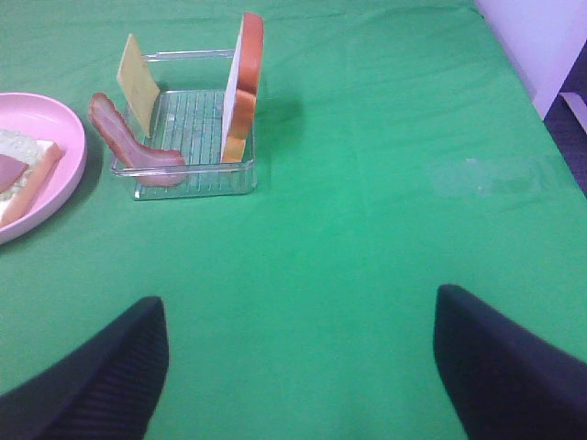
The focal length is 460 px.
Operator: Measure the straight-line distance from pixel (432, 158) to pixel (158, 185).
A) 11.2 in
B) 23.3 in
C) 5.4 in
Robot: A
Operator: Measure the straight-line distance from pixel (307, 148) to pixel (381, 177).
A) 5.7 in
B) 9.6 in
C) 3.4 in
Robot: C
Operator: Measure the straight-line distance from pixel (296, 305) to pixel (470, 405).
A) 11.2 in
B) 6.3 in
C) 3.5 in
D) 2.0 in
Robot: A
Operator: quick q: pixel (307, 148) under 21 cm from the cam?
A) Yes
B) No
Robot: B
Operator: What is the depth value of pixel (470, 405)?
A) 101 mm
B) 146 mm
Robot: A
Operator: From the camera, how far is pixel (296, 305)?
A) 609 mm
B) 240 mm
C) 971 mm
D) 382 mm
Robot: D
